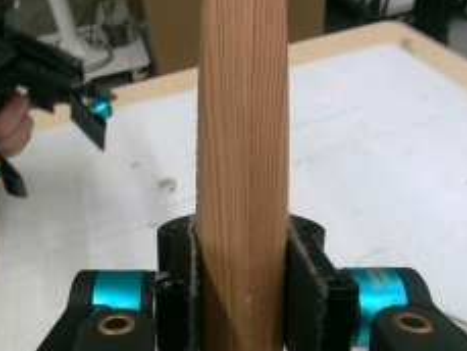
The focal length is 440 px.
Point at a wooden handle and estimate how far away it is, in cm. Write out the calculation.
Pixel: (241, 225)
Edge pixels: (198, 234), (286, 234)
Apparent span = 286 - 198 = 88 px
Actual span ≈ 1.7 cm
Depth = focal length · actual span / apparent span = 440 · 1.7 / 88 = 8.5 cm
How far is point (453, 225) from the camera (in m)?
0.336
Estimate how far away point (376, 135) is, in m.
0.430
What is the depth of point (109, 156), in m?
0.479
